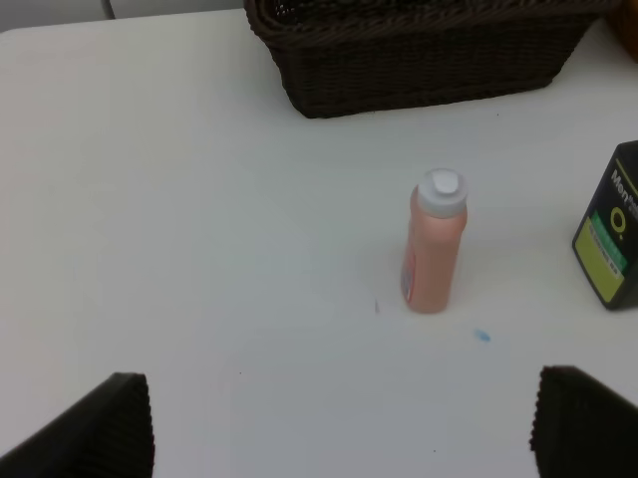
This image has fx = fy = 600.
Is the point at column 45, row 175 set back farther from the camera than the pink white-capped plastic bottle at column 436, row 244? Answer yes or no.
Yes
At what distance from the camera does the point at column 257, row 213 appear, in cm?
49.2 cm
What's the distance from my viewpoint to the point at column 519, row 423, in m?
0.370 m
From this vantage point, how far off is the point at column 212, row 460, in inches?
14.2 in
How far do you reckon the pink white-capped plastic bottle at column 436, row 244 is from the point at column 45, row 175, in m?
0.358 m
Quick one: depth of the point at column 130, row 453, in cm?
11.0 cm
